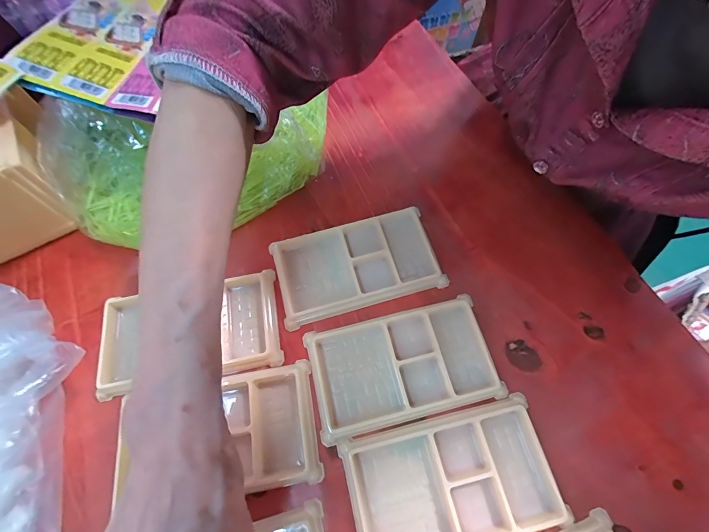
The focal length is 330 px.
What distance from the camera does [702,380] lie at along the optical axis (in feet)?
0.799

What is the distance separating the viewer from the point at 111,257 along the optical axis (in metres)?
0.289

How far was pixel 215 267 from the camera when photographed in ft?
0.567

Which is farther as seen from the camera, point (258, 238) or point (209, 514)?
point (258, 238)

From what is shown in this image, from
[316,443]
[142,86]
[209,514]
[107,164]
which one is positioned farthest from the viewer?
[107,164]

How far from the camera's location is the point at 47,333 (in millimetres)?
227

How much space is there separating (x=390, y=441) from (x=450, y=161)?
0.257 m

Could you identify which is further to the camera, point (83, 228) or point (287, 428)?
point (83, 228)

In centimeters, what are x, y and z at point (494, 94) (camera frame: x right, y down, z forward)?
(15.9, -19.6, 37.6)

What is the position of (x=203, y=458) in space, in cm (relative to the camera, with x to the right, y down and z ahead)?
(-7.2, 9.2, 15.7)

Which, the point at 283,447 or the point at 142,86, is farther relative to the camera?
the point at 142,86

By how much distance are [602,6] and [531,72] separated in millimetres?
64

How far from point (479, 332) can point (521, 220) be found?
0.115 m

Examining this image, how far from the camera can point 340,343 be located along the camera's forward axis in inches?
10.21

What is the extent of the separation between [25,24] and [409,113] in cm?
36.6

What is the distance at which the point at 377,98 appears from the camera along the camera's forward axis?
35.9 centimetres

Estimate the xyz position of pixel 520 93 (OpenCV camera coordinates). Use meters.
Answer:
(0.122, -0.126, 0.241)

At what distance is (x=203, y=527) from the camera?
15.0cm

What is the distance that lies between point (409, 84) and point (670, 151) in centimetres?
25.8

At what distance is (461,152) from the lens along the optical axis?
332 mm

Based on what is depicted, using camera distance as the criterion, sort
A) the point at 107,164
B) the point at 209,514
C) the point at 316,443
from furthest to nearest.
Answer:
the point at 107,164 > the point at 316,443 > the point at 209,514

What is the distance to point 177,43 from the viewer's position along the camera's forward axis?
0.170 m

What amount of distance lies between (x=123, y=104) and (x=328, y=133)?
0.174 metres
